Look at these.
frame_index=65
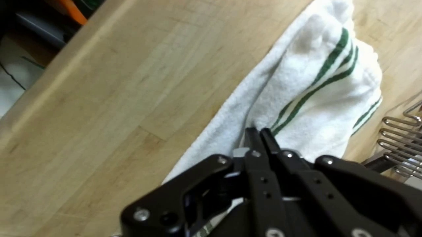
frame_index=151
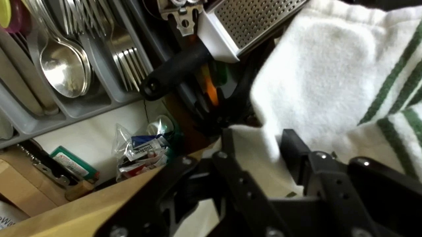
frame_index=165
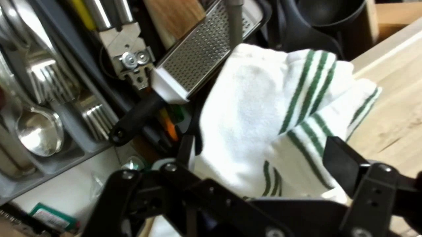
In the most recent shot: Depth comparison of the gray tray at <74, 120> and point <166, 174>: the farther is the gray tray at <74, 120>.
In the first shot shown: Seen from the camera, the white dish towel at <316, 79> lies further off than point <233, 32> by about one inch.
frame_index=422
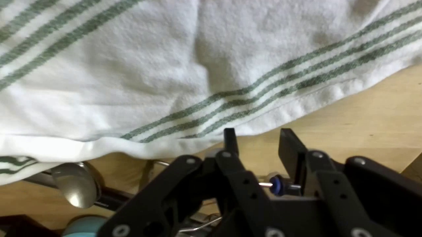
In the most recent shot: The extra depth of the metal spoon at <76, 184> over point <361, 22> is three inches.
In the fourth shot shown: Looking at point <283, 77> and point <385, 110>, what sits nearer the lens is point <283, 77>.
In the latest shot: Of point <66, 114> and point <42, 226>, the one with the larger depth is point <42, 226>.
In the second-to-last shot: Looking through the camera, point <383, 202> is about three inches away.
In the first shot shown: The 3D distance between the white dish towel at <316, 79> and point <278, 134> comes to two inches.
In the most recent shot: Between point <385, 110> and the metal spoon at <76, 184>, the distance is twelve inches.
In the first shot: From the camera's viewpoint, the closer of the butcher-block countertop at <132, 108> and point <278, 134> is the butcher-block countertop at <132, 108>.
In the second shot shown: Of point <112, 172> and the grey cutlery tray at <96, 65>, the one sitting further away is point <112, 172>.
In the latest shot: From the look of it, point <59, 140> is eight inches from the camera.
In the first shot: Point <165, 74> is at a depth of five inches.
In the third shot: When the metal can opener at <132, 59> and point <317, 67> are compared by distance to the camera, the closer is point <317, 67>.
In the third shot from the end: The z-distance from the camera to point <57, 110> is thirteen inches.
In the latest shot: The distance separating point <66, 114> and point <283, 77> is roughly seven inches.
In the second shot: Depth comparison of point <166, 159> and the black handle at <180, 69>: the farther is point <166, 159>.
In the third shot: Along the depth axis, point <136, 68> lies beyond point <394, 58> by three inches.
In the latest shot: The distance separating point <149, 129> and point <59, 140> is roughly three inches.
